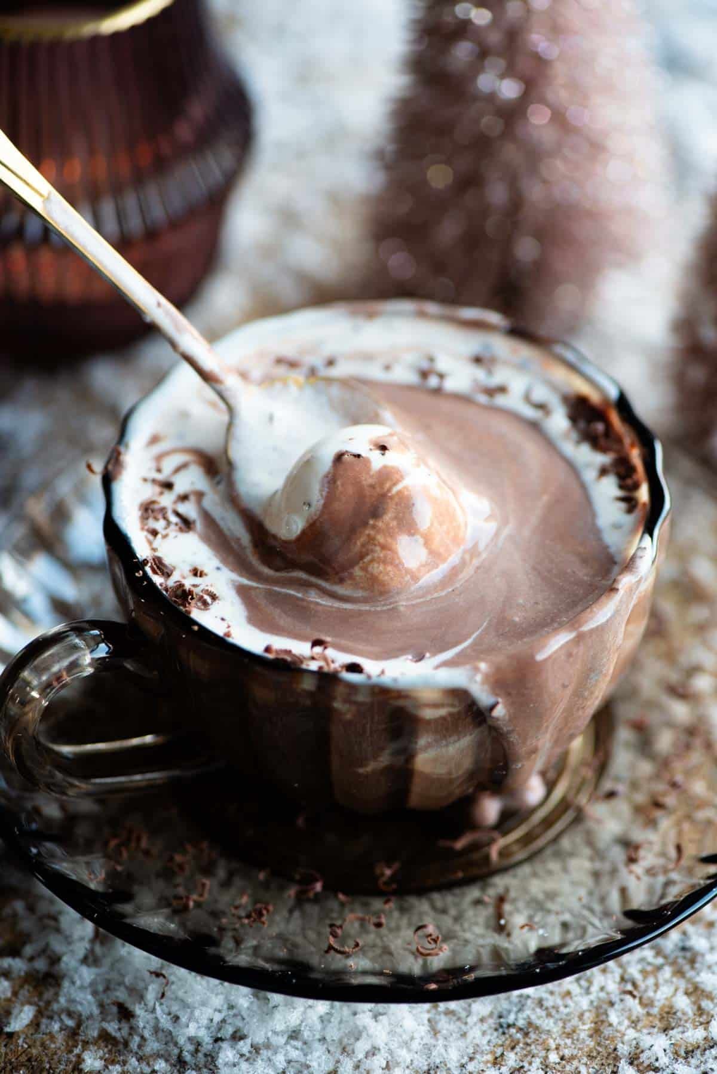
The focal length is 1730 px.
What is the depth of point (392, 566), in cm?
25.5
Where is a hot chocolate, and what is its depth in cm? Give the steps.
Position in the image: (406, 522)
Endpoints: (143, 406), (642, 625)
Size in pixels = sqrt((642 - 143)^2 + (625 - 406)^2) = 545 px
True size ≈ 8.3 cm
Distance from the camera = focal length * true size / size in pixels = 1730 * 8.3 / 545 = 26.3 cm
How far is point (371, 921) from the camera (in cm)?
25.9
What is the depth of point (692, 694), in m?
0.30
